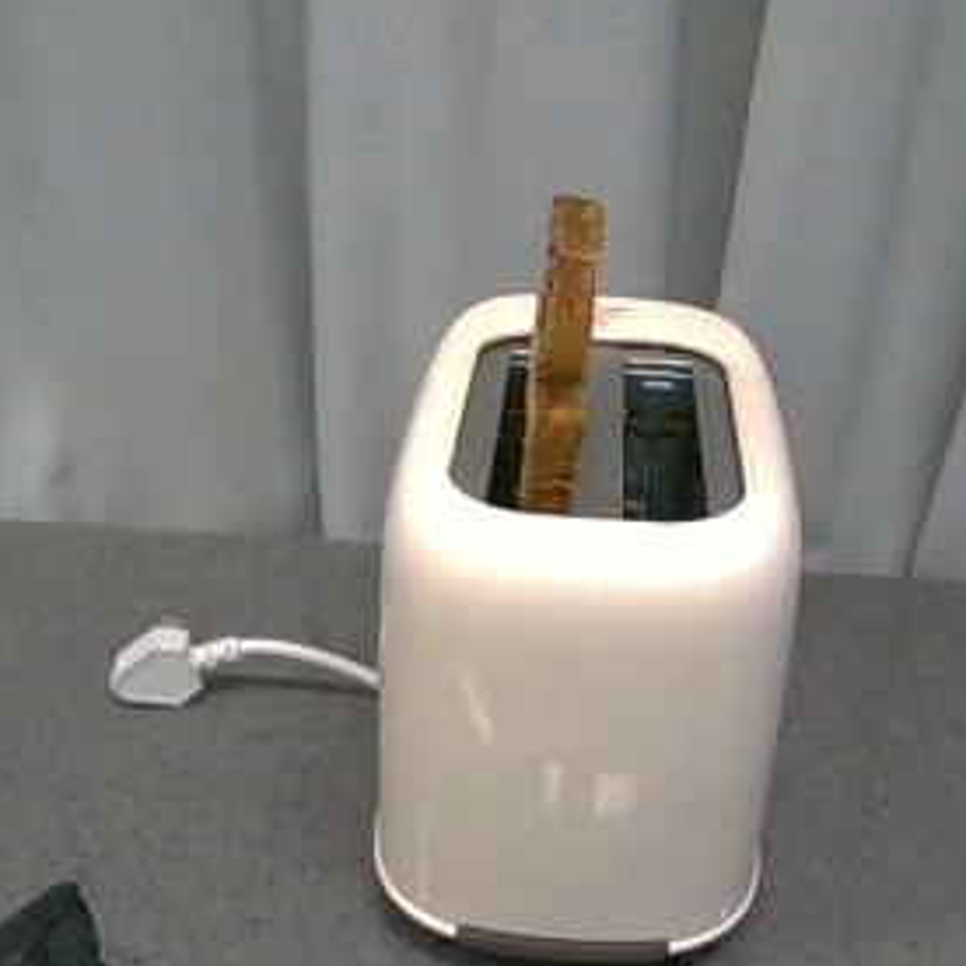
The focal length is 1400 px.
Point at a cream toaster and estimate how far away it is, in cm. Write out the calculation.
Location: (589, 645)
Endpoints: (383, 621), (789, 637)
Apparent size = sqrt((789 - 383)**2 + (637 - 621)**2) = 406 px
Physical size ~ 12.1 cm
Distance = focal length * physical size / apparent size = 1400 * 12.1 / 406 = 41.7 cm
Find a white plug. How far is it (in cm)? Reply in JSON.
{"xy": [159, 666], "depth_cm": 58.3}
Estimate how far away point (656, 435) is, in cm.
51.8
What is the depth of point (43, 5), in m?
0.588
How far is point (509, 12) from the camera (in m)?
0.576
